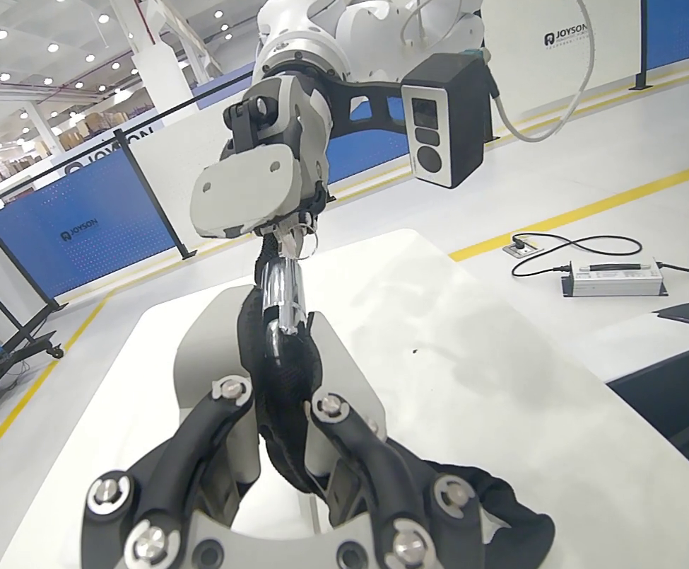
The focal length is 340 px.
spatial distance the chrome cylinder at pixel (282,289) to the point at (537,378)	0.30 metres
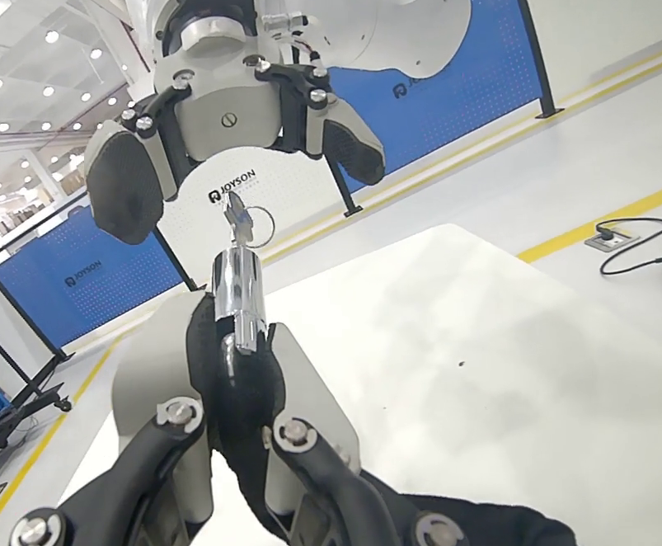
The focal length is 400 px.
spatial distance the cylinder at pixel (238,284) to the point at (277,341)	0.03 metres
